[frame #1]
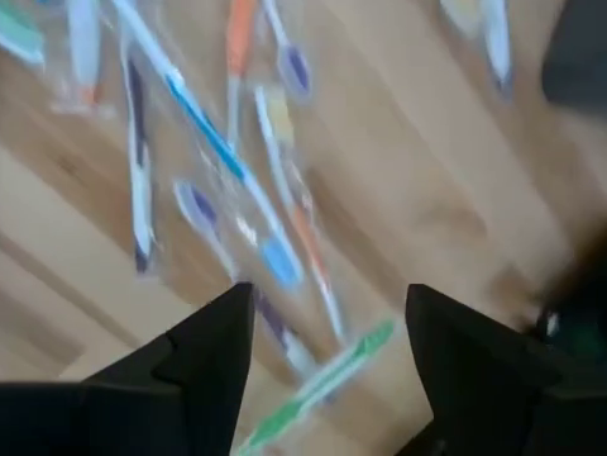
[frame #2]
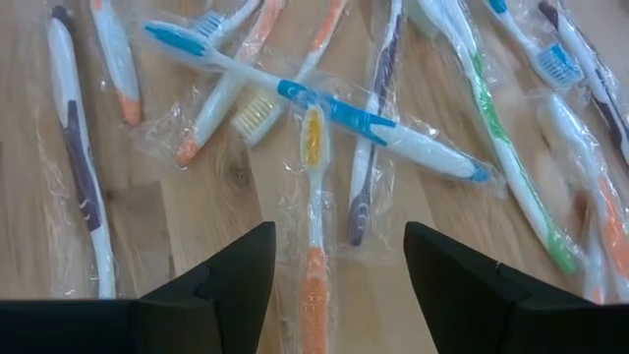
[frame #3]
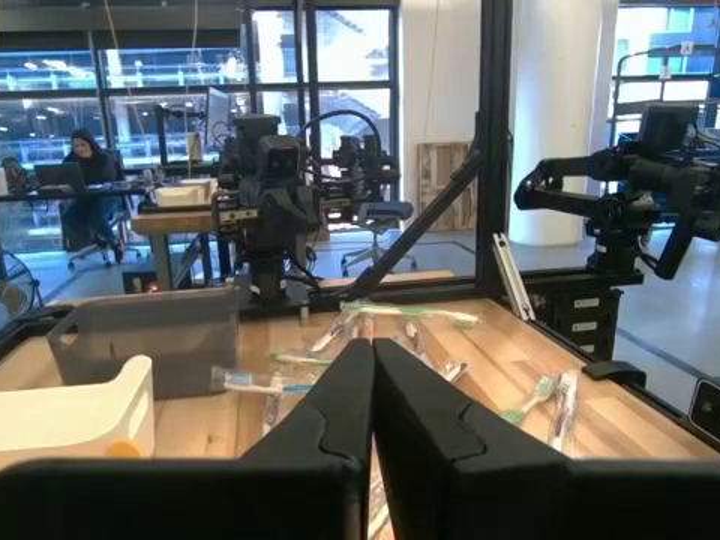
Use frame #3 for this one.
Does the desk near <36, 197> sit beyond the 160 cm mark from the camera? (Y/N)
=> Y.
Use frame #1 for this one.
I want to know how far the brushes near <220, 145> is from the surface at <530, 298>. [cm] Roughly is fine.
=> 25
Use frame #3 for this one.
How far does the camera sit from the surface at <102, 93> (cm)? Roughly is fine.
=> 383
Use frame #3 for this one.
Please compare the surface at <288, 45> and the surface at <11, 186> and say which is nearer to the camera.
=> surface at <11, 186>
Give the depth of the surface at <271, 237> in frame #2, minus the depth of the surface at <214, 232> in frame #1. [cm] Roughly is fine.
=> -14
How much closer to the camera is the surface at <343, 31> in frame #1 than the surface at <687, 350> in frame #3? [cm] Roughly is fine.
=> 229
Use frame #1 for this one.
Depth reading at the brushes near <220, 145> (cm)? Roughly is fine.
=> 23
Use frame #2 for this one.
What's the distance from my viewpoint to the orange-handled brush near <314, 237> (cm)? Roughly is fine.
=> 16
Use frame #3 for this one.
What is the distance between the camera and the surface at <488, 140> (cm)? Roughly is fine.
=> 75
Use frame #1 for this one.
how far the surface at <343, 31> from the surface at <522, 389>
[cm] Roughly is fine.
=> 22
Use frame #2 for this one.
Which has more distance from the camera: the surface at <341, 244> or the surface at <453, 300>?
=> surface at <341, 244>
